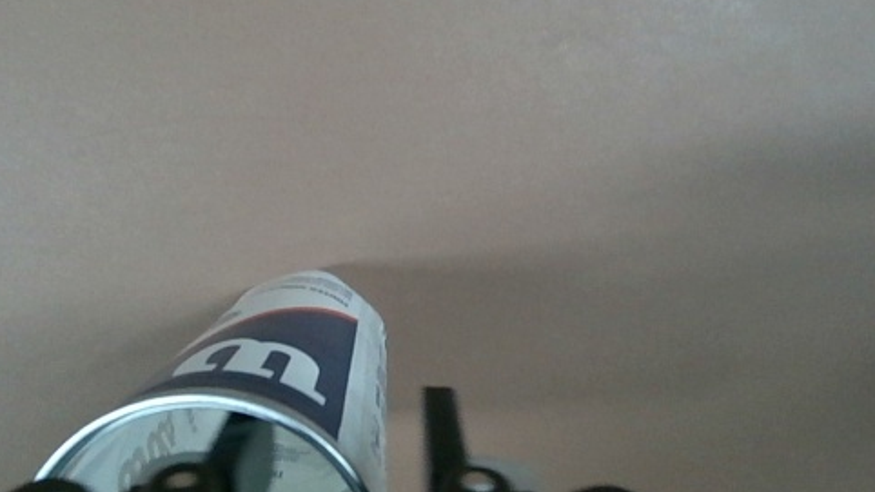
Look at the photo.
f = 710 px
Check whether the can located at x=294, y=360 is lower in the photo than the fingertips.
no
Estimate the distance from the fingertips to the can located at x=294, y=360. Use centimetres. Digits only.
2.5
